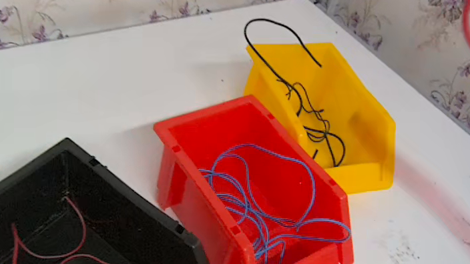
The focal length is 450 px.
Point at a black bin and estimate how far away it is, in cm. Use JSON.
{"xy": [123, 217], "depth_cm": 36.6}
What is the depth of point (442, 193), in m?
0.55
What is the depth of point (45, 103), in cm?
50.7
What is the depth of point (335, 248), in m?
0.40
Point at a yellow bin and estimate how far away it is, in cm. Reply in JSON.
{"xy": [373, 162], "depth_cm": 50.0}
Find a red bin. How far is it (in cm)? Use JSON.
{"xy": [199, 134], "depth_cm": 43.8}
